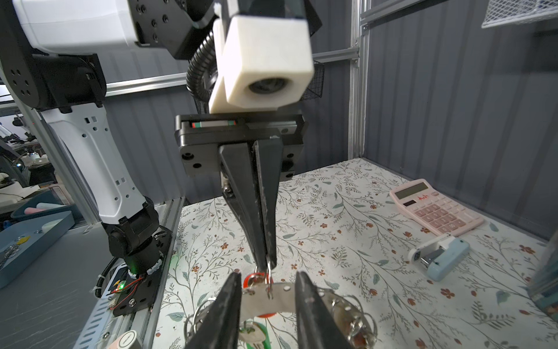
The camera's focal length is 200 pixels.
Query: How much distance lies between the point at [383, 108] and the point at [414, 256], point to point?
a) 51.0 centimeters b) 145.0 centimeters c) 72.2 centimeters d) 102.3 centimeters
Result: a) 51.0 centimeters
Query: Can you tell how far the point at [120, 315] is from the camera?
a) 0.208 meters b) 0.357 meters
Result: b) 0.357 meters
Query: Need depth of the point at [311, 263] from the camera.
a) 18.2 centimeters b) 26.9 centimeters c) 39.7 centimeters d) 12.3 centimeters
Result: c) 39.7 centimeters
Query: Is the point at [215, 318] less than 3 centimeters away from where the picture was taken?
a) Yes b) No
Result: b) No
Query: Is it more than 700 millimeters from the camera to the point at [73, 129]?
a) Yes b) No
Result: b) No
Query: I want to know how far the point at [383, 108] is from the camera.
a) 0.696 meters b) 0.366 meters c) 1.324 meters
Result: a) 0.696 meters
